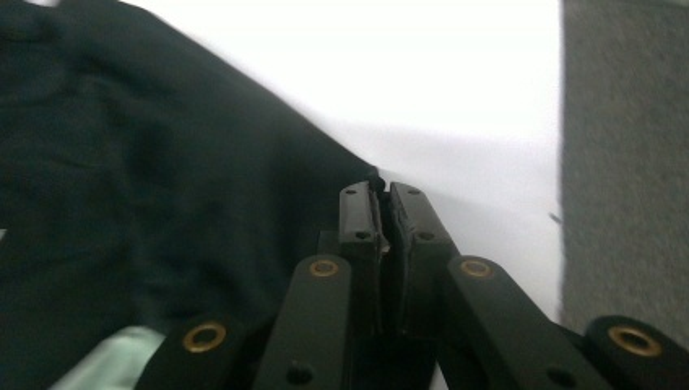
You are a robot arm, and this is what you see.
Is pixel (x=116, y=272) nearer the camera than pixel (x=381, y=64) is? True or false? Answer: True
Can you tell how far pixel (x=80, y=41) is from the camera? Answer: 6.4 inches
Pixel (x=494, y=69) or pixel (x=298, y=320): which one is farther away from the camera? Answer: Pixel (x=494, y=69)
How far back from the lens is pixel (x=420, y=46)? Answer: 6.7 inches
Give the depth of pixel (x=244, y=285) relative to the camera. Answer: 4.3 inches
